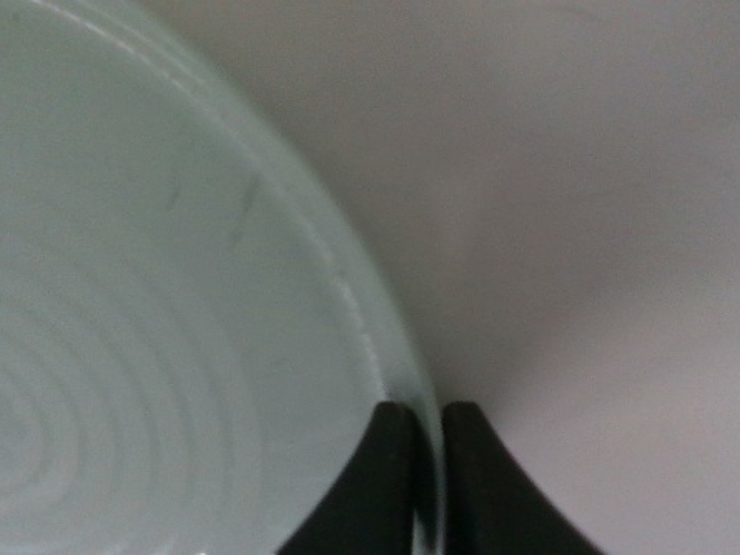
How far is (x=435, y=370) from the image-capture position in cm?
12.0

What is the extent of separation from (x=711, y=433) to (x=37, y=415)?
0.390ft

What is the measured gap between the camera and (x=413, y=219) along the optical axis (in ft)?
0.37

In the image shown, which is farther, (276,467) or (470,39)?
(276,467)

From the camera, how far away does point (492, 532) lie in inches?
3.11

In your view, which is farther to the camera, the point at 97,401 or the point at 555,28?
the point at 97,401

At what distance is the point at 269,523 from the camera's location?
5.16 inches

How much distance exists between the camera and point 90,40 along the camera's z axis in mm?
110

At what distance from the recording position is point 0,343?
0.413ft

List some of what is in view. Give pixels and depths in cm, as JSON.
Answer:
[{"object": "green bowl", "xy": [96, 309], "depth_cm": 12.2}]

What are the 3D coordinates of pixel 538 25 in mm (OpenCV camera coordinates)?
(24, -36, 101)

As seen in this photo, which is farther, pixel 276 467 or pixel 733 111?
pixel 276 467

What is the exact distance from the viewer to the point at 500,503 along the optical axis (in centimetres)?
8.5

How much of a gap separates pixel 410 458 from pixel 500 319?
2.8cm

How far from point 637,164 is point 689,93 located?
0.039 ft

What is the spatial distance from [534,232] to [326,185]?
34 millimetres

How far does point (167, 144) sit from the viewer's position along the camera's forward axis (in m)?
0.11

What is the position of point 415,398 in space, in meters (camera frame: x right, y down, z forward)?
(0.008, 0.021, 0.120)
